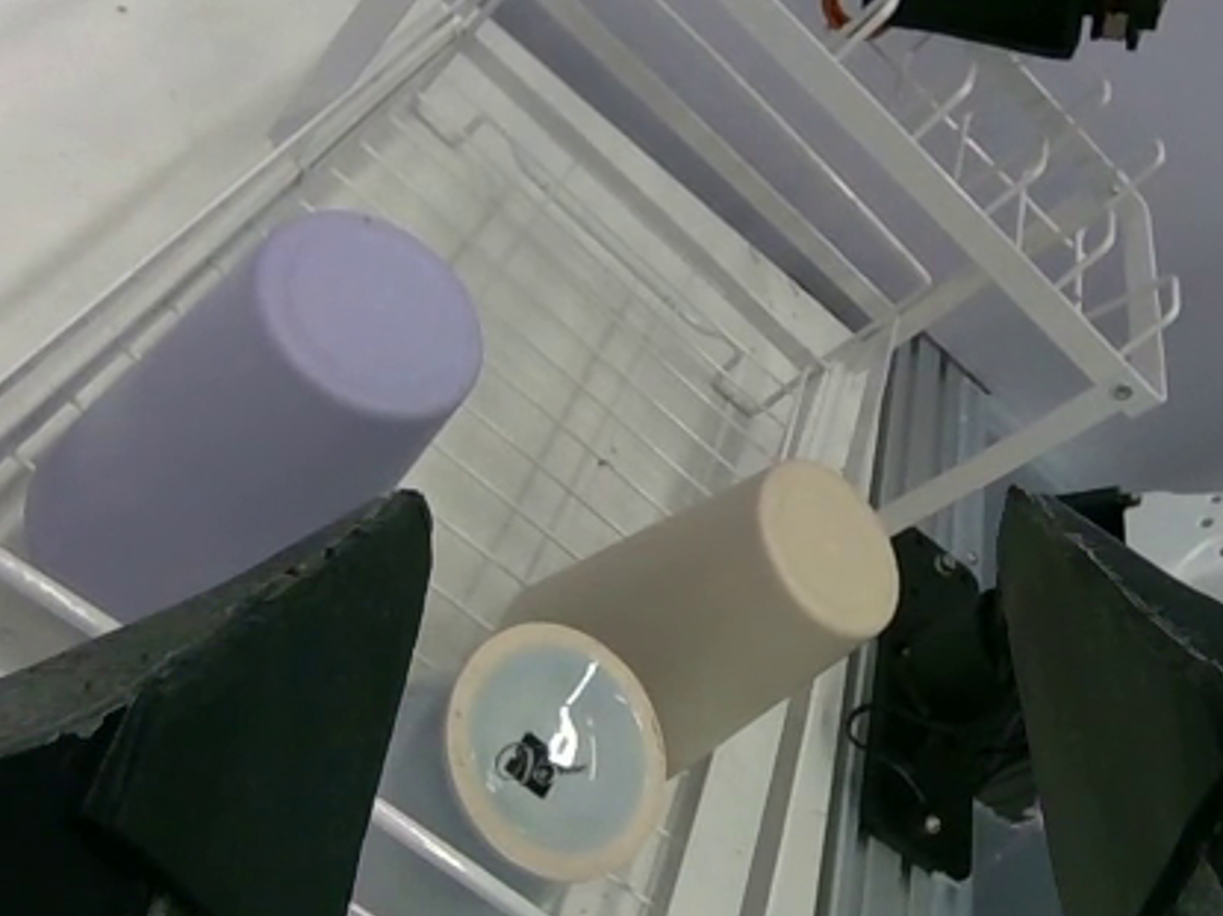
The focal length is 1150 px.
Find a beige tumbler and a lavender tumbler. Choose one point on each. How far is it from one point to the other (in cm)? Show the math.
Beige tumbler: pixel (752, 590), depth ≈ 33.8 cm
Lavender tumbler: pixel (307, 384), depth ≈ 25.9 cm
Offset across the image ≈ 11.7 cm
Depth offset = 33.8 − 25.9 = 7.9 cm
Straight-line distance = √(offset across the image² + depth offset²) = √(11.7² + 7.9²) = 14.1 cm
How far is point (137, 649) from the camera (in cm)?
9.3
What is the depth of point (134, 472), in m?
0.290
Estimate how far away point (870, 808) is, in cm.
55.4
